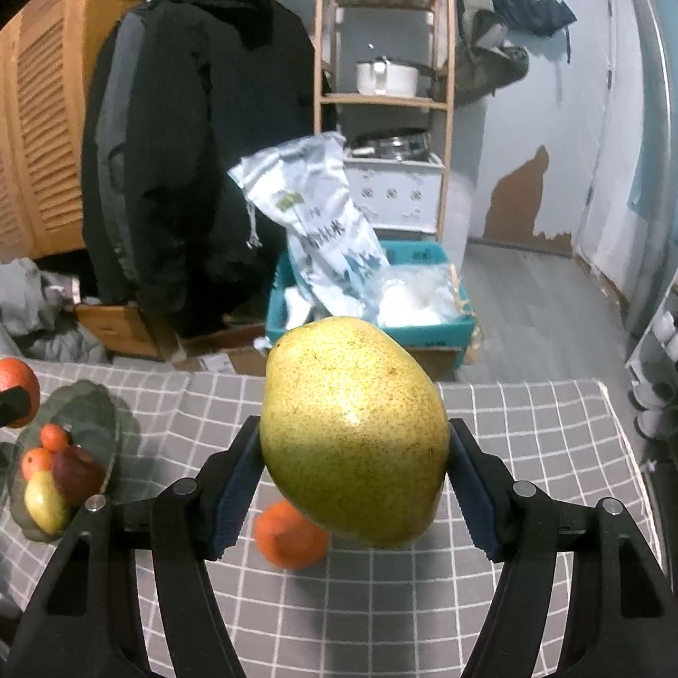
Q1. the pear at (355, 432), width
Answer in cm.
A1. 5.8 centimetres

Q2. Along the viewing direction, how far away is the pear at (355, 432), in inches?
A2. 3.2 inches

